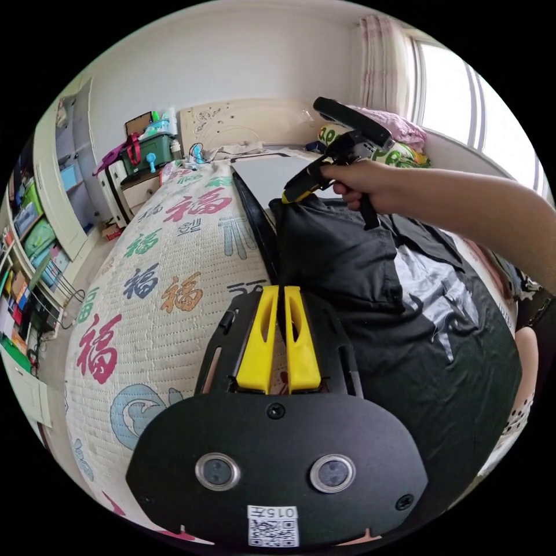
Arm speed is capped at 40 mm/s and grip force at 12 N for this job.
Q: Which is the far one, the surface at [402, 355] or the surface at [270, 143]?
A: the surface at [270, 143]
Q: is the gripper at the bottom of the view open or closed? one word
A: Closed
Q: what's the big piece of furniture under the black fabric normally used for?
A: Sleeping on
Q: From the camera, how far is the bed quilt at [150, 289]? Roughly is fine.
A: 24 centimeters
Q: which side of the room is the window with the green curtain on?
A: Right side, but the curtain is pale, not green
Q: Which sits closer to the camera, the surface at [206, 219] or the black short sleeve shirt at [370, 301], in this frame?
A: the black short sleeve shirt at [370, 301]
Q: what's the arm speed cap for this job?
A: 40 mm/s
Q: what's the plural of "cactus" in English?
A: Cacti or cactuses
